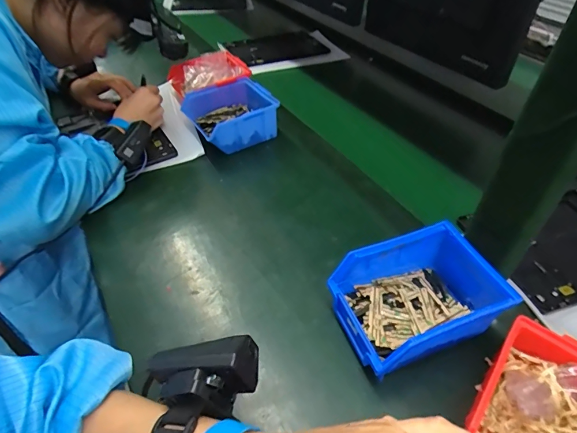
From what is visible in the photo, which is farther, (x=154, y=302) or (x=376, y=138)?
(x=376, y=138)

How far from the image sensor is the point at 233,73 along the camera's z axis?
69.0 centimetres

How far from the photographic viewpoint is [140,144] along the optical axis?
565 millimetres

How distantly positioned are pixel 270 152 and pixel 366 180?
172 millimetres

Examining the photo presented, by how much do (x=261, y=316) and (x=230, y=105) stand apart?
0.411 metres

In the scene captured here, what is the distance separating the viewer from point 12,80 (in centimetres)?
43.8

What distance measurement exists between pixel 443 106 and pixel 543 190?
923 mm

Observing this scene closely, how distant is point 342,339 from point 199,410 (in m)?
0.195

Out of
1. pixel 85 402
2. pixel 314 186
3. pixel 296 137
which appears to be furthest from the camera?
pixel 296 137

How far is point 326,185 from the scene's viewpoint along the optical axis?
0.568 metres

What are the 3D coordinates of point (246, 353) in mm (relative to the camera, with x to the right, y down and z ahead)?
(-27, 89, 246)

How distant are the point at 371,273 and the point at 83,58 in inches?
22.02

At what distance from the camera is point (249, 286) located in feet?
1.441

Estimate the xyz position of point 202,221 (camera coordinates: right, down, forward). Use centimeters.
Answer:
(-11.6, 0.7, 51.3)

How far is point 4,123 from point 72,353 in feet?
0.954

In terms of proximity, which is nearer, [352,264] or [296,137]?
[352,264]

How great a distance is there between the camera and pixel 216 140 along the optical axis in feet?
1.958

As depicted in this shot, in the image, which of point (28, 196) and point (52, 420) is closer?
point (52, 420)

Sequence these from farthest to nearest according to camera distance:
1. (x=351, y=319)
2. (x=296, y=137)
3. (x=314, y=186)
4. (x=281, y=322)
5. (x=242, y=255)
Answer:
(x=296, y=137), (x=314, y=186), (x=242, y=255), (x=281, y=322), (x=351, y=319)

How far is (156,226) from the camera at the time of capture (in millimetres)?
534

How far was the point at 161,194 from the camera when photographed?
577 millimetres

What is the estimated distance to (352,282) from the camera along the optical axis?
399mm

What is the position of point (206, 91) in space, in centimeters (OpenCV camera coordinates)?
(-13.7, -21.0, 63.9)
